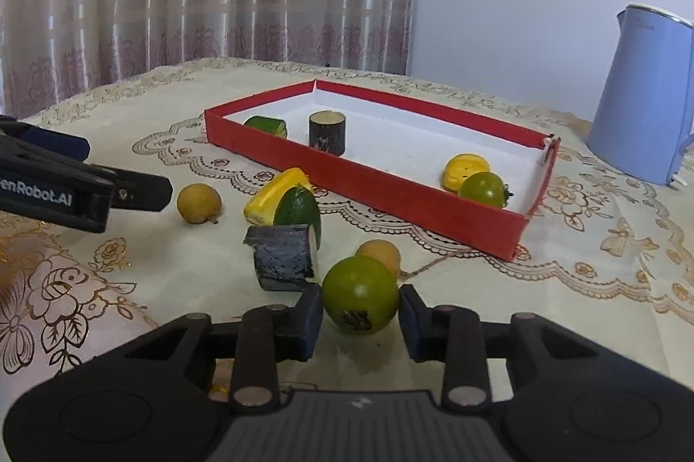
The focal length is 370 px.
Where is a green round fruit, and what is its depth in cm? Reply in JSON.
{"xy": [360, 301], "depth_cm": 13.0}
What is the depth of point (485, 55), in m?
1.157
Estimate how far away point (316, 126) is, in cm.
31.9
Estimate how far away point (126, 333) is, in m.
0.134
